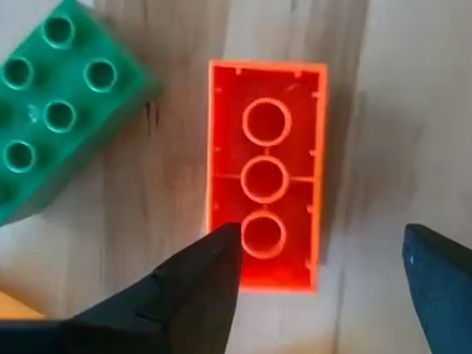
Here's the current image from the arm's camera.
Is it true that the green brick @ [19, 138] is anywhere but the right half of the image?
yes

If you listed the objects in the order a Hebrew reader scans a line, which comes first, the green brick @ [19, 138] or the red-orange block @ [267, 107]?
the red-orange block

